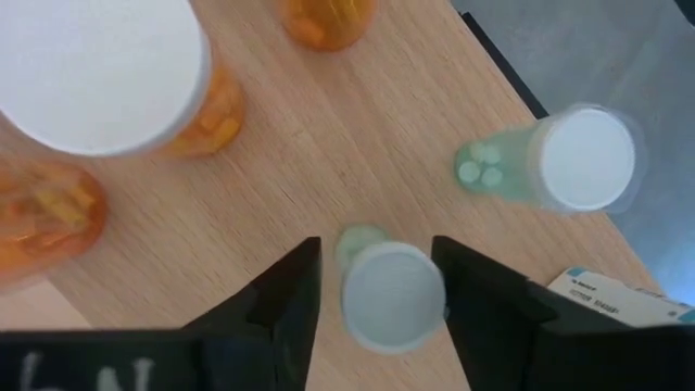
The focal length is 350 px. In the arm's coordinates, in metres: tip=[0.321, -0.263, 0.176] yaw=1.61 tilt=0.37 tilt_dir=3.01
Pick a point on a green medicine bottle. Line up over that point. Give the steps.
Green medicine bottle: pixel (391, 293)
Going straight down, the gripper lands at: (382, 253)
Error right in the image ≈ -0.002 m
Error up in the image ≈ -0.006 m
Image right, in the arm's axes = (cos(yaw), sin(yaw)) = (cos(1.61), sin(1.61)) = (-0.039, 0.999)
Image up, in the arm's axes = (-sin(yaw), cos(yaw)) = (-0.999, -0.039)
Move = error right × image right + error up × image up = -0.002 × (-0.039, 0.999) + (-0.006) × (-0.999, -0.039) = (0.006, -0.002) m
Goal = tip + move = (0.321, -0.263) + (0.006, -0.002) = (0.327, -0.265) m
Distance to move = √(0.006² + (-0.002)²) = 0.006 m
Lined up before the move (within 0.02 m)? 0.006 < 0.02, so yes
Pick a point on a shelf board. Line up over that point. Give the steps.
Shelf board: pixel (327, 163)
Going straight down, the gripper lands at: (382, 253)
Error right in the image ≈ -0.017 m
Error up in the image ≈ 0.031 m
Image right, in the arm's axes = (cos(yaw), sin(yaw)) = (cos(1.61), sin(1.61)) = (-0.039, 0.999)
Image up, in the arm's axes = (-sin(yaw), cos(yaw)) = (-0.999, -0.039)
Move = error right × image right + error up × image up = -0.017 × (-0.039, 0.999) + 0.031 × (-0.999, -0.039) = (-0.030, -0.018) m
Goal = tip + move = (0.321, -0.263) + (-0.030, -0.018) = (0.291, -0.281) m
Distance to move = √((-0.030)² + (-0.018)²) = 0.035 m
Lined up before the move (within 0.02 m)? 0.035 ≥ 0.02, so no
